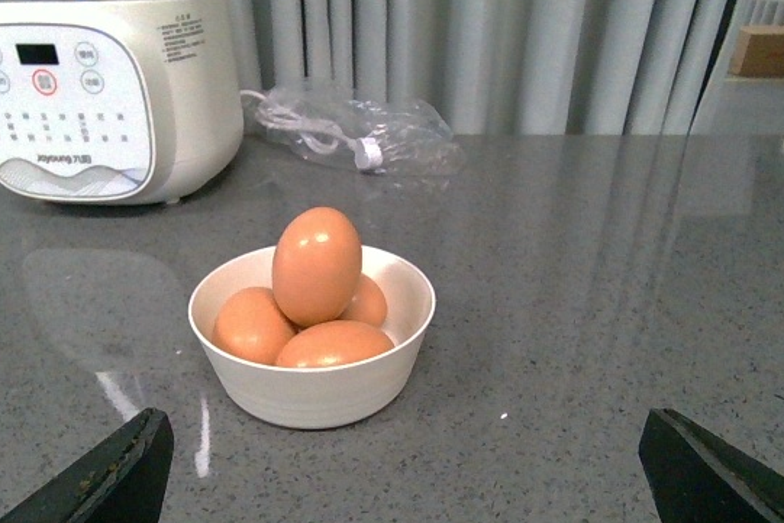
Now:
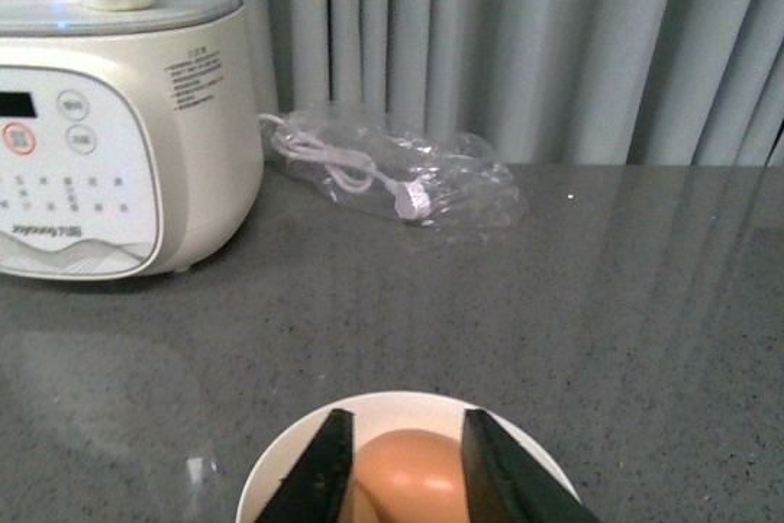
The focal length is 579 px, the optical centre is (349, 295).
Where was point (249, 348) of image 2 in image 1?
[222, 248]
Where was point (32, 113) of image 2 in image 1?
[55, 61]
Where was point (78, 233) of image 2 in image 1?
[89, 161]
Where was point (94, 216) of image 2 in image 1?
[101, 146]
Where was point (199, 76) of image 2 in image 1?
[184, 36]
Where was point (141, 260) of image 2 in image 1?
[137, 183]
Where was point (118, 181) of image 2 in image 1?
[120, 116]
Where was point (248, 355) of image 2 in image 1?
[220, 253]
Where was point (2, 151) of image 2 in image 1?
[31, 92]
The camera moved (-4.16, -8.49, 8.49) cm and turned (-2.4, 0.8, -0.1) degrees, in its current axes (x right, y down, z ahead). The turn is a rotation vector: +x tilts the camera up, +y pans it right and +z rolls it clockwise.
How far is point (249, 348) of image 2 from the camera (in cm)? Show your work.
Match in image 1: (222, 248)
Lens distortion: small
With the camera's turn undone = (222, 248) rotated by (2.4, -0.8, 0.1) degrees = (213, 223)
Parallax in y = 223 - 348 = -125 px
Pixels from centre = 223 - 295 = -72 px
Depth = (focal length · move down - pixels from centre · move ahead) / parallax = (579 · (-8.49) - (-72) · 8.49) / (-125) = (-4915.71 - (-611.28)) / (-125) = -4304.43 / (-125) = 34.4 cm
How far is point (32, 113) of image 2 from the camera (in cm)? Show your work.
Match in image 1: (55, 61)
Lens distortion: small
With the camera's turn undone = (55, 61) rotated by (2.4, -0.8, 0.1) degrees = (40, 30)
Parallax in y = 30 - 113 = -83 px
Pixels from centre = 30 - 295 = -265 px
Depth = (focal length · move down - pixels from centre · move ahead) / parallax = (579 · (-8.49) - (-265) · 8.49) / (-83) = (-4915.71 - (-2249.85)) / (-83) = -2665.86 / (-83) = 32.1 cm
